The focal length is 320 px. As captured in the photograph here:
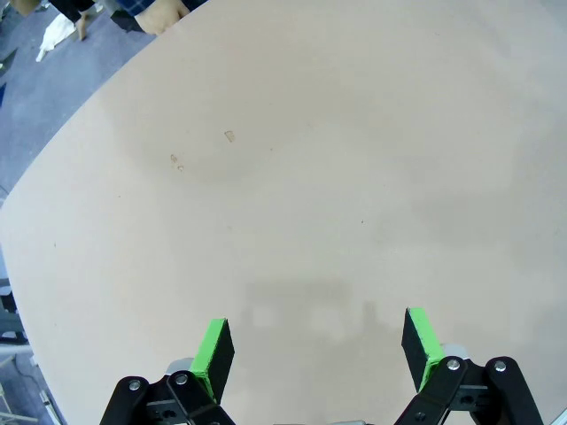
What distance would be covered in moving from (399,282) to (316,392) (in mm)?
106

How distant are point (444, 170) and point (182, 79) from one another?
10.41 inches

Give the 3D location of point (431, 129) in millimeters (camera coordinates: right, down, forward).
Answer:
(121, -71, 237)

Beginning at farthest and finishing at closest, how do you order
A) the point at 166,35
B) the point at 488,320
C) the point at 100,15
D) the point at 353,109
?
1. the point at 100,15
2. the point at 166,35
3. the point at 353,109
4. the point at 488,320

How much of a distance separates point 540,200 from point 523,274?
6.4 cm

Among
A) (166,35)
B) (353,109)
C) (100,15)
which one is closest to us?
(353,109)

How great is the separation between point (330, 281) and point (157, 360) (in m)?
0.17

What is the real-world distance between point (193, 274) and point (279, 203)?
95mm

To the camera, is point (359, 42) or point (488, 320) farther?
point (359, 42)

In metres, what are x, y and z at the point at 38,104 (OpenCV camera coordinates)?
(-1.657, -0.760, 1.625)

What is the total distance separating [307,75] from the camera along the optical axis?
26.9cm

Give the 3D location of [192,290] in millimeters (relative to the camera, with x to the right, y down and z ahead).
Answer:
(-76, 63, 259)

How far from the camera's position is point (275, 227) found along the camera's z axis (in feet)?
0.83

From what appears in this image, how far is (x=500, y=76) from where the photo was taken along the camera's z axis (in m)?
0.23

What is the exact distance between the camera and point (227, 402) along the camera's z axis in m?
0.24

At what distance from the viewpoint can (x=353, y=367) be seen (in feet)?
0.72

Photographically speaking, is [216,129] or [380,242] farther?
[216,129]

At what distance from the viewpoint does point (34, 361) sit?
1.31 meters

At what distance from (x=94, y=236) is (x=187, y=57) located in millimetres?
213

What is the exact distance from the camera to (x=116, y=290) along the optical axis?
0.908 ft

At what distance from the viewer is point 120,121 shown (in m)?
0.31

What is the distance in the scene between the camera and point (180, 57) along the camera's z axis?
1.009 ft

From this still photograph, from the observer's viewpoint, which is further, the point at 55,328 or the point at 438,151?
the point at 55,328
